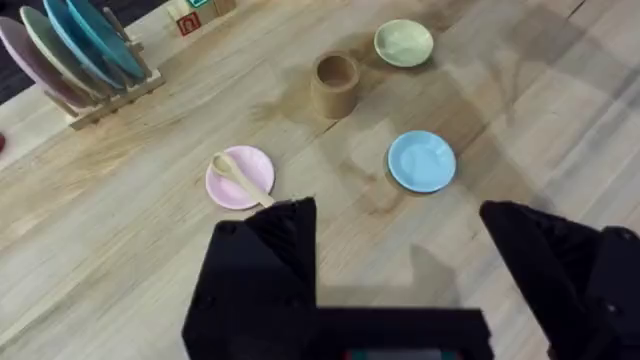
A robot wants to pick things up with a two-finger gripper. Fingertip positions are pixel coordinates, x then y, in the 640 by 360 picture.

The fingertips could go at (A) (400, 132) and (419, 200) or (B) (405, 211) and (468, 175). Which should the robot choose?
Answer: A

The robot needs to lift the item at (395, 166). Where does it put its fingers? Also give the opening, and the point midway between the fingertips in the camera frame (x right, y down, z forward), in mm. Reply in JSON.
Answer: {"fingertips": [[387, 144], [453, 183]], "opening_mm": 90, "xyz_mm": [123, -24, 436]}

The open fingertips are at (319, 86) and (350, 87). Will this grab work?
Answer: No

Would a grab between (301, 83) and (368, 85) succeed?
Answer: Yes

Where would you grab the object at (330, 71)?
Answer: [[304, 85], [365, 88]]

